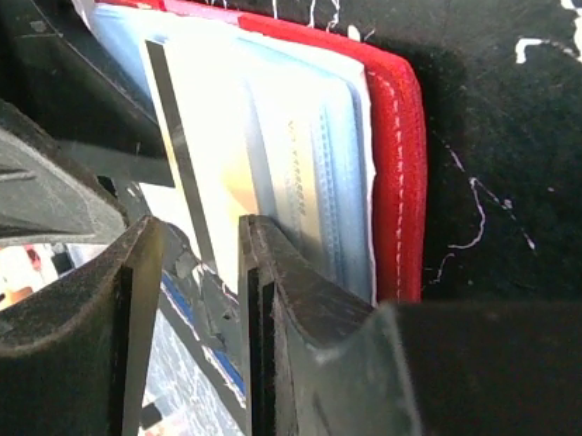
Q: What is the separation between the fingertips and the pale blue plastic sleeves at x=319, y=151? No need to be exact.
A: 0.05 m
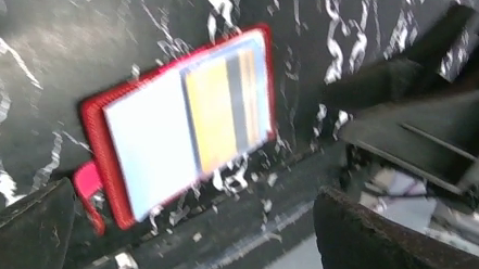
Q: What is the separation between the fingertips and the holder at x=98, y=149? No need to be exact.
A: 0.13 m
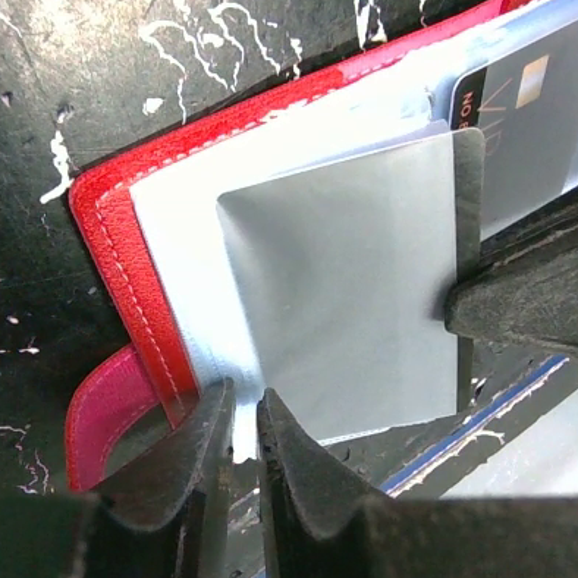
Q: What is the separation between the fingertips and the grey card at x=341, y=289? No need to be exact.
A: 0.04 m
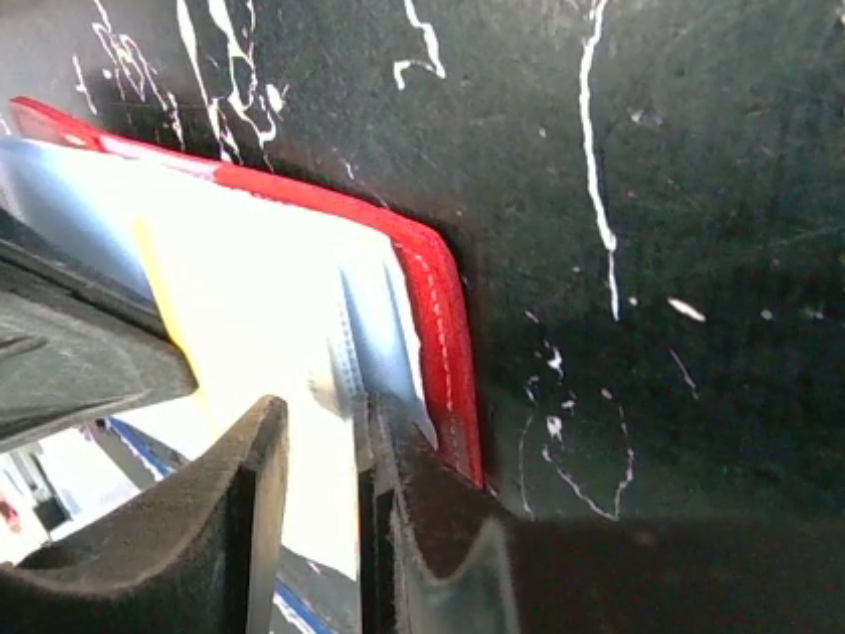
Q: What is the separation between the fingertips and the card holder at x=433, y=314? No need to be exact.
A: 0.03 m
